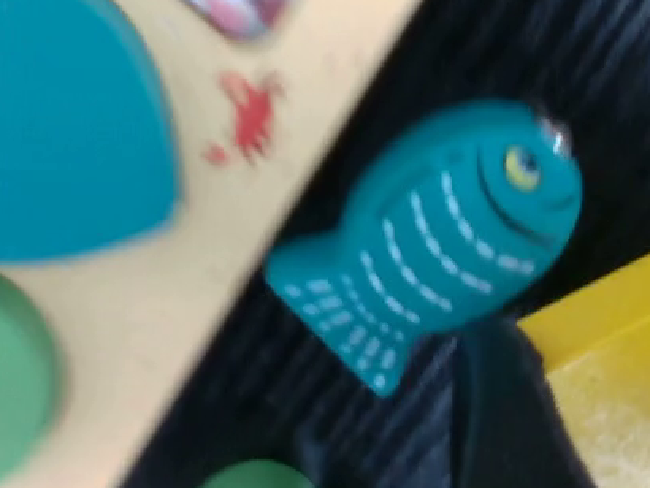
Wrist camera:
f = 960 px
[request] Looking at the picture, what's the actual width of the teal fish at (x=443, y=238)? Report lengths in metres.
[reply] 0.026 metres
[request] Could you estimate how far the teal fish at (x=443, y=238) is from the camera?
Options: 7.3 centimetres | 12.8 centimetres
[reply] 12.8 centimetres
